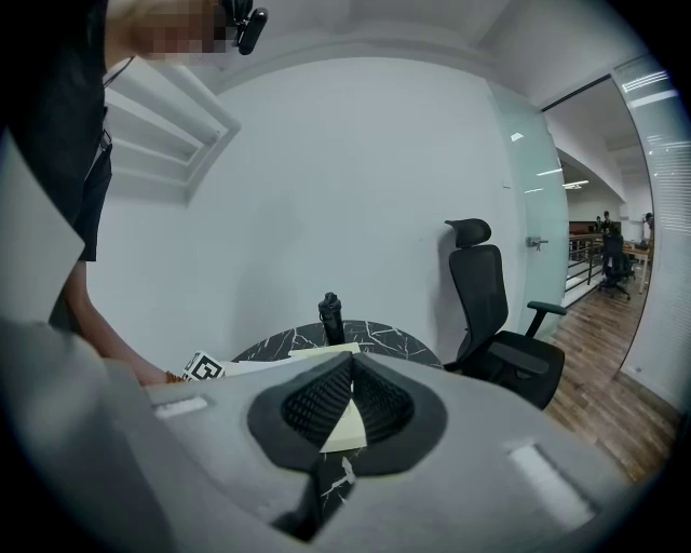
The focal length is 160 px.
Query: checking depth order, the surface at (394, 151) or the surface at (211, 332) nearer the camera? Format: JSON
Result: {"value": "surface at (394, 151)"}
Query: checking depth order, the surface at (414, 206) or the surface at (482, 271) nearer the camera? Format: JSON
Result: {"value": "surface at (482, 271)"}
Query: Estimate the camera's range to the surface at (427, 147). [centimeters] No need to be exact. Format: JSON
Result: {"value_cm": 83}
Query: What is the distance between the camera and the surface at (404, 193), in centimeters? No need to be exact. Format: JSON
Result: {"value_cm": 90}
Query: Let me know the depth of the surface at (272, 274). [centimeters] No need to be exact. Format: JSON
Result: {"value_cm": 99}
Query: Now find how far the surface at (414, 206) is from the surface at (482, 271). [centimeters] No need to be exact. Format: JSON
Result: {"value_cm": 55}
